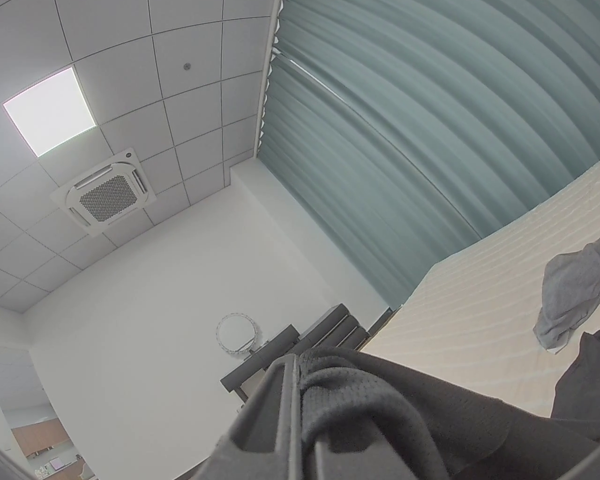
From where this photo was taken, how far away is the spot at pixel x=387, y=354 (centimetres)? Roughly is fine.
Answer: It's roughly 104 centimetres from the lens.
What's the z-distance of the spot at pixel x=416, y=270 from the camera (centimetres)? Roughly is fine.
Answer: Around 227 centimetres.
The spot at pixel x=225, y=239 or the spot at pixel x=197, y=382, which one's closer?
Answer: The spot at pixel x=197, y=382.
Is the spot at pixel x=153, y=213 nearer to the camera than the spot at pixel x=483, y=260, or the other way round?
Answer: the spot at pixel x=483, y=260
What is the Euclidean distance between the spot at pixel x=197, y=382 and the spot at pixel x=483, y=260 (centimetres)? Roughly is fine.
Answer: Just about 301 centimetres.
Tell me how far into the scene the spot at pixel x=167, y=332 sits, measured from the camera. (in centimetres) Roughly is fine.
Answer: About 263 centimetres from the camera.
